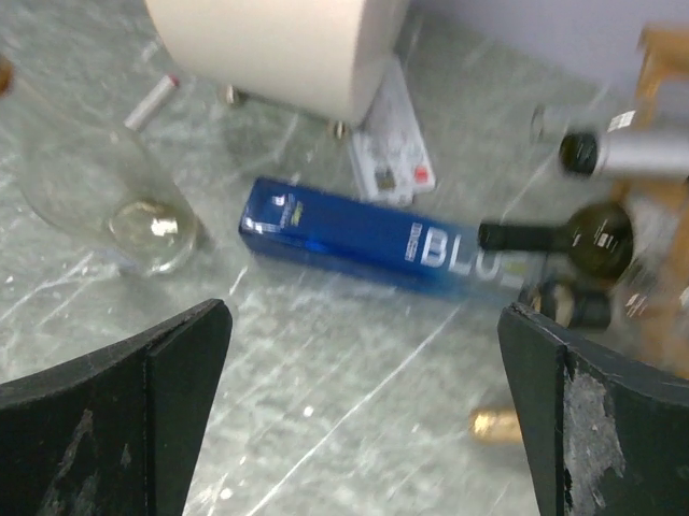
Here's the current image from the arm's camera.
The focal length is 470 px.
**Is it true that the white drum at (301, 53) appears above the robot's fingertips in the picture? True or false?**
True.

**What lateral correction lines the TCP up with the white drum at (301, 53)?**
Left by 5.5 centimetres.

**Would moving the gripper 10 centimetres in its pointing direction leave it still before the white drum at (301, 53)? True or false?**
True.

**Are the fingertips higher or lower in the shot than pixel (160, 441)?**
Higher.

